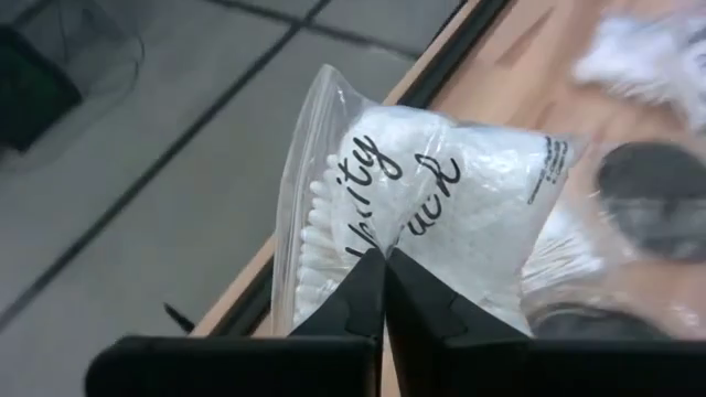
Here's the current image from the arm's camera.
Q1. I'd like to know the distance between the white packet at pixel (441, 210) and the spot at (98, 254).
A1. Approx. 1.82 metres.

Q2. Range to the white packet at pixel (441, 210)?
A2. Approx. 0.10 metres.

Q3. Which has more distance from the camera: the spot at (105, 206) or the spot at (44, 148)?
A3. The spot at (44, 148).

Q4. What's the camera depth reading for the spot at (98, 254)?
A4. Approx. 1.52 metres.

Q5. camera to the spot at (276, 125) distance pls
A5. Approx. 1.64 metres.

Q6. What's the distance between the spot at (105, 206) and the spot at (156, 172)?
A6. Approx. 0.28 metres.

